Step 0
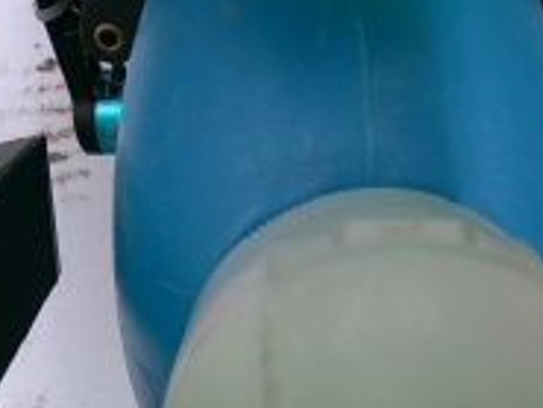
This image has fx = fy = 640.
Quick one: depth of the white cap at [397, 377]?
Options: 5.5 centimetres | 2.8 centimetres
5.5 centimetres
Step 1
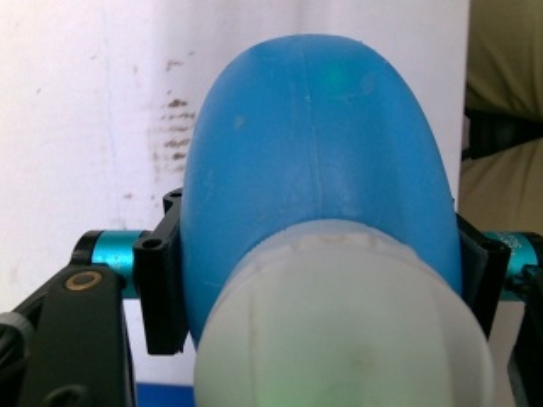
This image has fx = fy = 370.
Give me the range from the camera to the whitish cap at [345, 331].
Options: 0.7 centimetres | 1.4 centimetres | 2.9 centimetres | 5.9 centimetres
5.9 centimetres
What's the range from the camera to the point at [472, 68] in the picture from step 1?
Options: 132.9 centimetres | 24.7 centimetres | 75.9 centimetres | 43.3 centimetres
43.3 centimetres
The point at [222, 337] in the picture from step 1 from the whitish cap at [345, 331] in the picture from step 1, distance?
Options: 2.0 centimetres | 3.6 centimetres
2.0 centimetres
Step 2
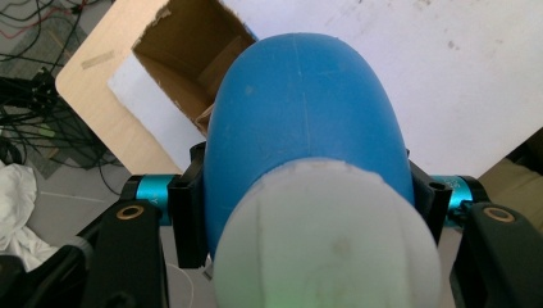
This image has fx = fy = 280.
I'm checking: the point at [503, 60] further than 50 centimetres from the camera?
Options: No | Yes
No
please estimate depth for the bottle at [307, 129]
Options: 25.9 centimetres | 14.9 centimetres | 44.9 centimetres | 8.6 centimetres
8.6 centimetres
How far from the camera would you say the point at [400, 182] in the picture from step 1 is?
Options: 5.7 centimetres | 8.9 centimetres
8.9 centimetres
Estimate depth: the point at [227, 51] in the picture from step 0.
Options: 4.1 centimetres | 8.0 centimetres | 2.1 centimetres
8.0 centimetres
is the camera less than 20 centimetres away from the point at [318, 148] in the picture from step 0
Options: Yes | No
Yes
